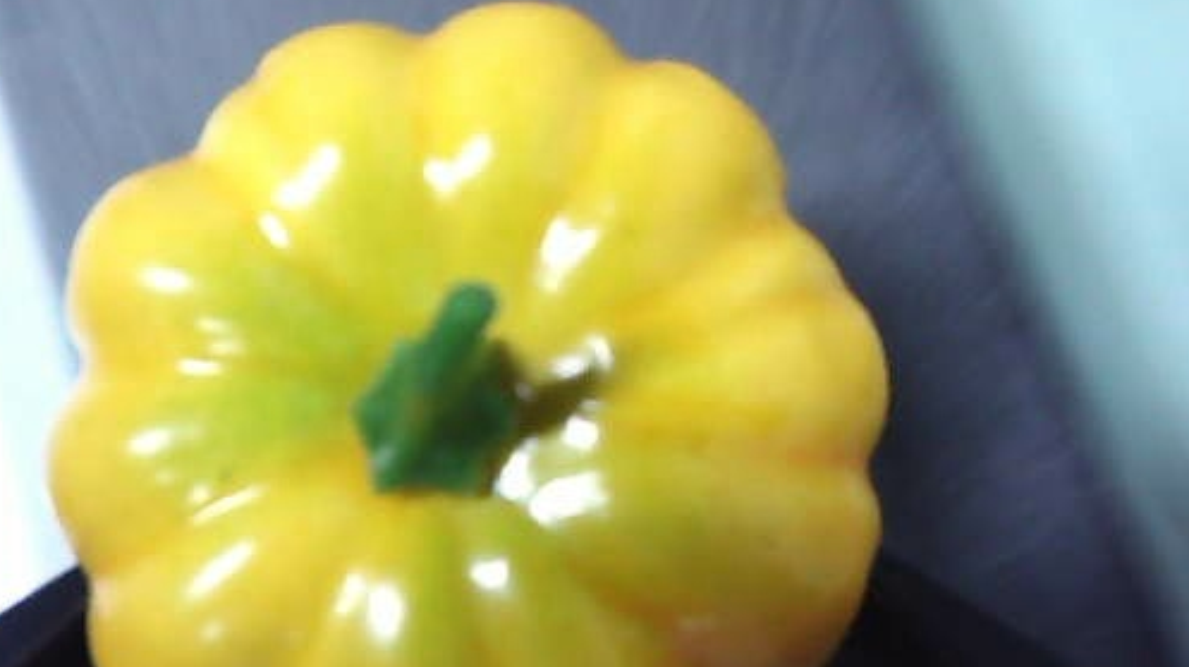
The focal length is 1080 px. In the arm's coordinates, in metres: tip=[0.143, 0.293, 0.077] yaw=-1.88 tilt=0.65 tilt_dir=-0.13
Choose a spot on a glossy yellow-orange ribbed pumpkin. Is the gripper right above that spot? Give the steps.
Glossy yellow-orange ribbed pumpkin: at (467, 426)
Spot straight below the gripper: (489, 561)
Gap right in the image ≈ 0.002 m
Gap up in the image ≈ 0.009 m
Image right, in the arm's axes = (cos(yaw), sin(yaw)) = (cos(-1.88), sin(-1.88)) = (-0.304, -0.953)
Image up, in the arm's axes = (-sin(yaw), cos(yaw)) = (0.953, -0.304)
Move = gap right × image right + gap up × image up = 0.002 × (-0.304, -0.953) + 0.009 × (0.953, -0.304) = (0.008, -0.005) m
Target = tip + move = (0.143, 0.293) + (0.008, -0.005) = (0.151, 0.288) m
Distance to move = √(0.008² + (-0.005)²) = 0.009 m
Lined up (within 0.02 m)? 0.009 < 0.02, so yes
